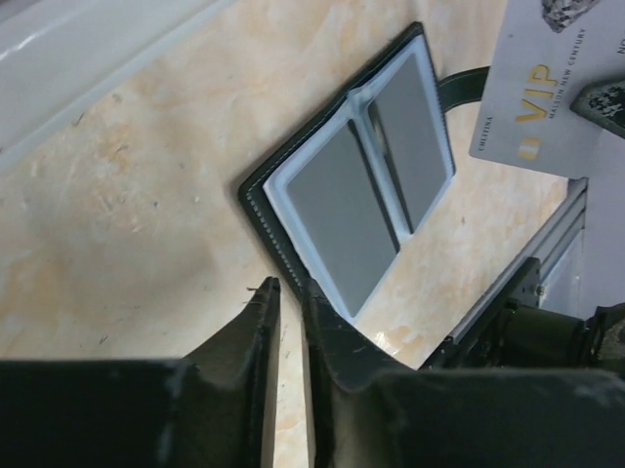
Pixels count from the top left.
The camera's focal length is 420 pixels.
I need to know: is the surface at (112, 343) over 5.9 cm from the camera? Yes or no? yes
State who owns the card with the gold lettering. Can't tell from the photo.
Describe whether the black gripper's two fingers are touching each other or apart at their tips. The two fingertips are apart, with a narrow gap between them.
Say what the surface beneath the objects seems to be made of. It seems to be made of beige, speckled stone or a stone-look material.
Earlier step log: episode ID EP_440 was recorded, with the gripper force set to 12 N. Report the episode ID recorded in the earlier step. The episode ID recorded was EP_440.
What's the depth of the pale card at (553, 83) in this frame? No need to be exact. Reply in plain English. 20 cm or so.
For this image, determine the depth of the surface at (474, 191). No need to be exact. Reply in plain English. Looks like 33 cm.
